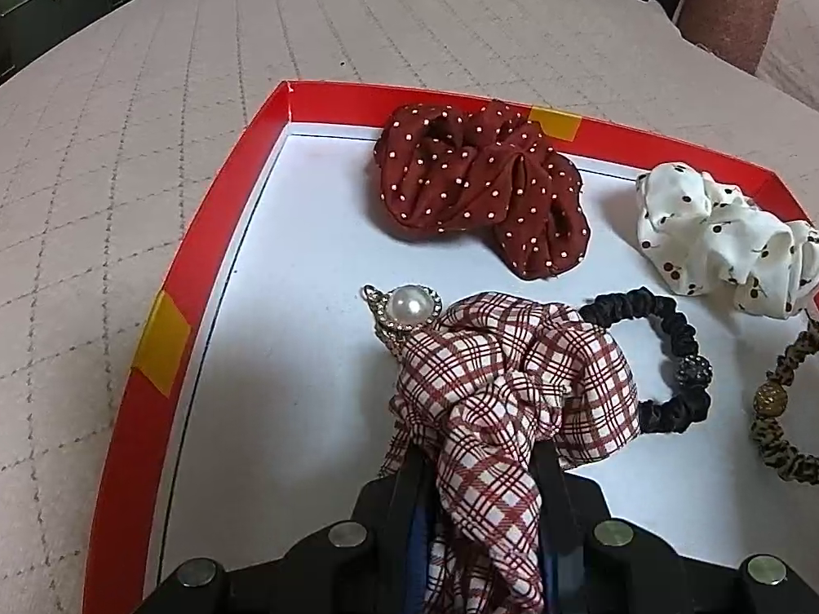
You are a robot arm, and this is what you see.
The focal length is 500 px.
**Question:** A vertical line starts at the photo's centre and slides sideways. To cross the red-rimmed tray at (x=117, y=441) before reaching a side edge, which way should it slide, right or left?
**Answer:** left

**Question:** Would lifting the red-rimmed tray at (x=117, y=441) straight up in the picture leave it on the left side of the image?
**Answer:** yes

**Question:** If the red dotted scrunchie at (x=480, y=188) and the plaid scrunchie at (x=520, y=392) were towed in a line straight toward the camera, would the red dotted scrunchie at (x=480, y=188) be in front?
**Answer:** no

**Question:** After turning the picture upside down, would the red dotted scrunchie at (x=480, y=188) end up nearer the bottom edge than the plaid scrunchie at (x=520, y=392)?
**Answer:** yes

